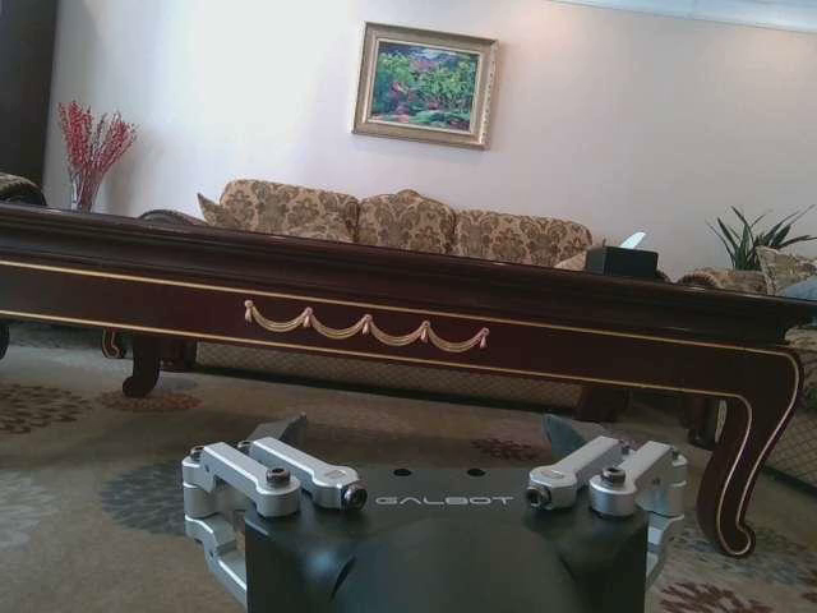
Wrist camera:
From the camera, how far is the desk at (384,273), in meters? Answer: The camera is 0.917 m from the desk at (384,273).
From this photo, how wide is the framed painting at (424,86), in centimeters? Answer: Something like 80.4 cm.
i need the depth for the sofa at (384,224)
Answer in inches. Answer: Its depth is about 107.0 in.
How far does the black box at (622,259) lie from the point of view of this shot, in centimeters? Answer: Depth: 111.5 cm.
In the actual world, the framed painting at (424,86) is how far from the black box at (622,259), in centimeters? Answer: Estimated: 227.5 cm.
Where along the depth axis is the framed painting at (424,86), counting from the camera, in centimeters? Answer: Looks like 298.9 cm.
